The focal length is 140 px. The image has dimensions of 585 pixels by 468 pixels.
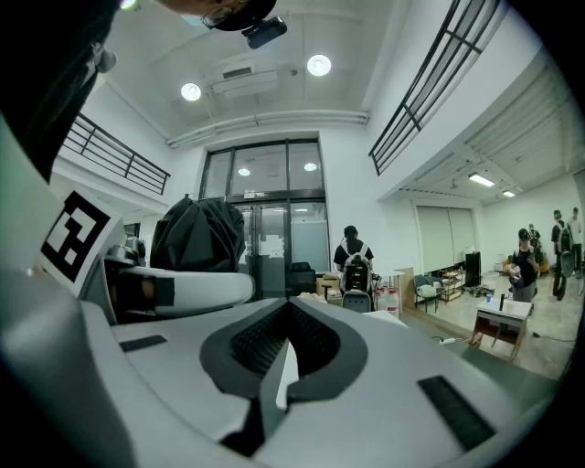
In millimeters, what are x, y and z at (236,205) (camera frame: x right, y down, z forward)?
(-1452, -696, 3419)

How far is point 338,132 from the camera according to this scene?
3349mm

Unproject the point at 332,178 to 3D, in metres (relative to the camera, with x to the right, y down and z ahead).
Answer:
(0.968, -1.278, 3.120)

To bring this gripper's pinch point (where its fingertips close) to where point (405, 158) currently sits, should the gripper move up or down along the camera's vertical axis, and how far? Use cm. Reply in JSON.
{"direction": "up", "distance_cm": 129.1}

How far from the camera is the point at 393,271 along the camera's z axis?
245.1 cm

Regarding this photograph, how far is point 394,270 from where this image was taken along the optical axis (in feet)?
8.777

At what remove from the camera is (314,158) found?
11.623 ft

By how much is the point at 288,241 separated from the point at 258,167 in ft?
7.372

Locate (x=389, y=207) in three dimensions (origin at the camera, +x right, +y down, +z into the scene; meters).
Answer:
(2.376, -0.603, 2.913)

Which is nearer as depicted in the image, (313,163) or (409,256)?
(409,256)

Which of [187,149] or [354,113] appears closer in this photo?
[354,113]

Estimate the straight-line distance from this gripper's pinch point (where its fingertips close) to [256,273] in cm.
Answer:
328.5

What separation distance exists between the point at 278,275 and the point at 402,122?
4.129m

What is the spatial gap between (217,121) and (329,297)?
526.8cm

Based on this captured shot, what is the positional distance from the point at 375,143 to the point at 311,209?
8.281ft

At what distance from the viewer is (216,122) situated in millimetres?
3112

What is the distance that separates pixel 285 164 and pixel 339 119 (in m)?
2.093

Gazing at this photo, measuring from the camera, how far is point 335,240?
2904 mm

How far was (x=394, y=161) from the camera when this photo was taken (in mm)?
2069

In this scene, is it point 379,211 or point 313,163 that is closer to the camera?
point 379,211

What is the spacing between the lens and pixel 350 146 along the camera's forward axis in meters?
3.231

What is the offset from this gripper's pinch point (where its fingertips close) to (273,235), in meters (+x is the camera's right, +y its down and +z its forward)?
(-0.426, 0.031, 3.149)

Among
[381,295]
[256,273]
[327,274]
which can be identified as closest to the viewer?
[381,295]

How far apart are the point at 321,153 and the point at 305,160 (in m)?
0.468

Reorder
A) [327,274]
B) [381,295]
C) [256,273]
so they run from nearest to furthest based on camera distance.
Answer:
[381,295], [327,274], [256,273]

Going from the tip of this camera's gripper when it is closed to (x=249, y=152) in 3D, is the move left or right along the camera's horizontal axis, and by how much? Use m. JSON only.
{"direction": "left", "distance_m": 1.291}

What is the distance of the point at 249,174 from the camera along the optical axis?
3.593 m
